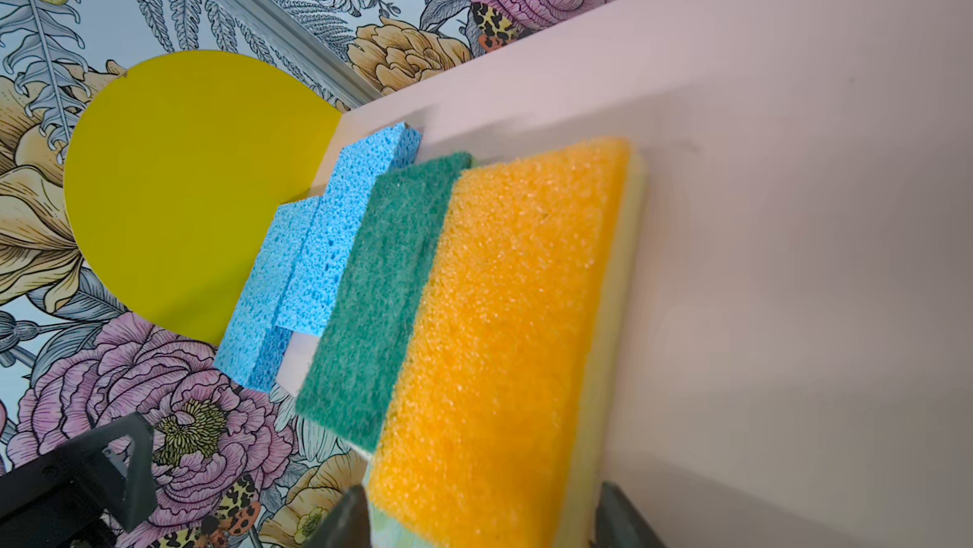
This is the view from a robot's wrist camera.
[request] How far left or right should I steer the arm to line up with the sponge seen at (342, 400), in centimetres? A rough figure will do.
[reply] 5 to the left
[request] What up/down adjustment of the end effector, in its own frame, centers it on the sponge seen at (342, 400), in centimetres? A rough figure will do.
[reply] 3 down
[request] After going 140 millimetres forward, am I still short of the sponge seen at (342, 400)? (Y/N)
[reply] N
